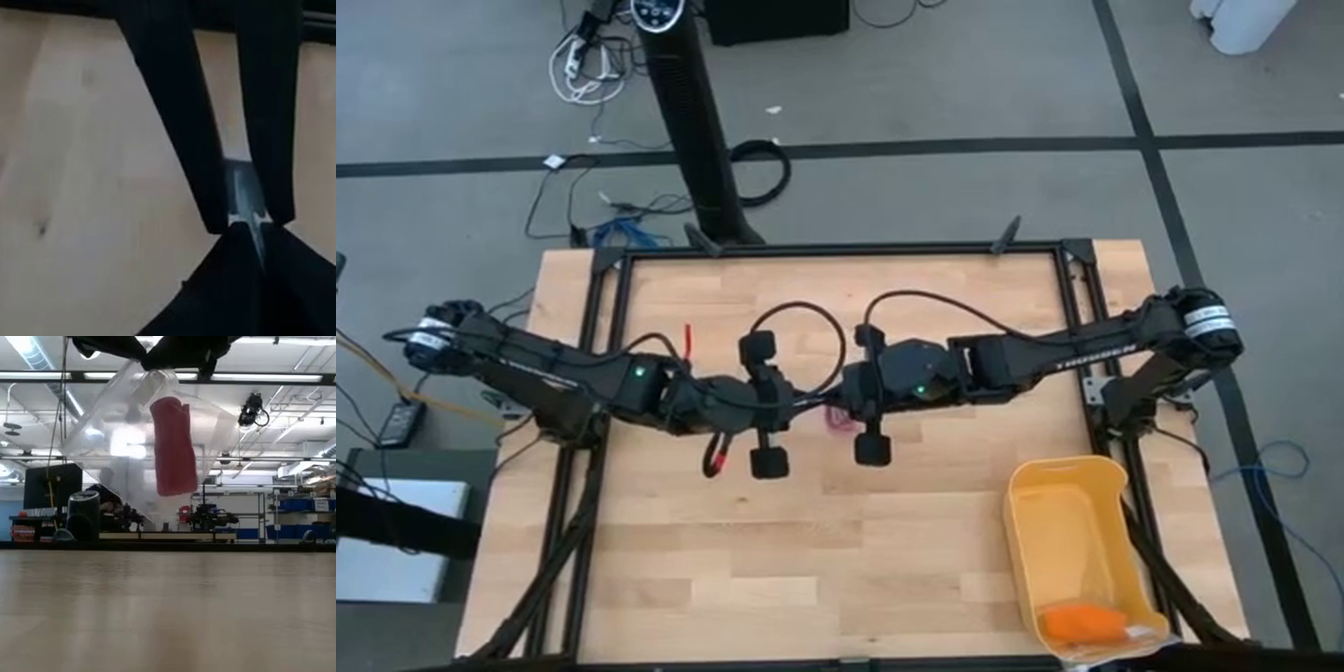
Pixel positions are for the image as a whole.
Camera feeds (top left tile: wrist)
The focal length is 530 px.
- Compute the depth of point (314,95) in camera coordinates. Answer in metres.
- I'd say 0.47 m.
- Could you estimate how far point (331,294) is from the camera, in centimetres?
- Estimated at 7 cm.
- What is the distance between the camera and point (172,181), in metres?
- It's roughly 0.40 m from the lens.
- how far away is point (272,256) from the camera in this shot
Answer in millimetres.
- Its depth is about 86 mm.
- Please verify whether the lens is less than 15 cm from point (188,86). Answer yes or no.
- yes
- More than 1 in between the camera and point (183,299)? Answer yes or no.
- yes
